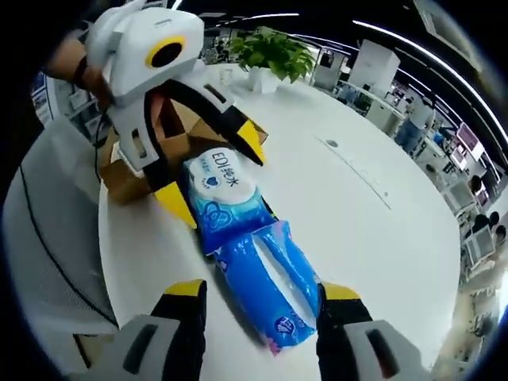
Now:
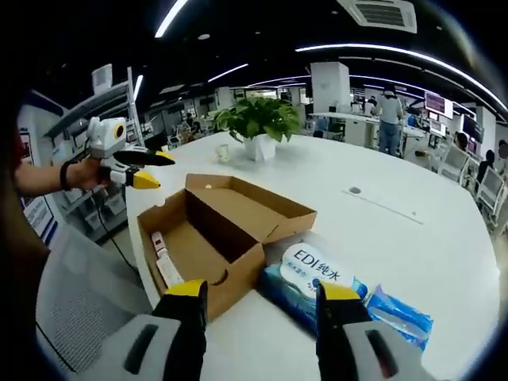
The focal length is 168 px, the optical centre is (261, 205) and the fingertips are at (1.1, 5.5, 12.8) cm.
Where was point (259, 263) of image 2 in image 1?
[181, 153]
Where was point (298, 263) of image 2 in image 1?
[209, 161]
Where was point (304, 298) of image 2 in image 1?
[193, 191]
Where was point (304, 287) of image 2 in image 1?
[198, 180]
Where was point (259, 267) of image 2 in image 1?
[181, 157]
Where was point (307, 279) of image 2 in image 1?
[206, 175]
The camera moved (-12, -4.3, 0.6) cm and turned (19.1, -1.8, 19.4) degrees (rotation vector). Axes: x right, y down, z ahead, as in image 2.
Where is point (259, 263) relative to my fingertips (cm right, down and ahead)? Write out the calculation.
Match in image 1: (181, 153)
Lens distortion: too large to triangulate
Depth ≈ 23.9 cm
Right of the camera ≈ -0.3 cm
Down from the camera ≈ 8.6 cm
From the fingertips = (right, down, depth) - fingertips = (-0.3, 8.6, 23.9) - (1.1, 5.5, 12.8) = (-1.4, 3.1, 11.1) cm
If I closed now, would that point be between the fingertips? no
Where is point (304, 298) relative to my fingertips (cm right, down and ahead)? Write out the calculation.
Match in image 1: (193, 191)
Lens distortion: too large to triangulate
Depth ≈ 18.0 cm
Right of the camera ≈ 5.3 cm
Down from the camera ≈ 11.6 cm
From the fingertips = (right, down, depth) - fingertips = (5.3, 11.6, 18.0) - (1.1, 5.5, 12.8) = (4.2, 6.1, 5.2) cm
If I closed now, would that point be between the fingertips? no
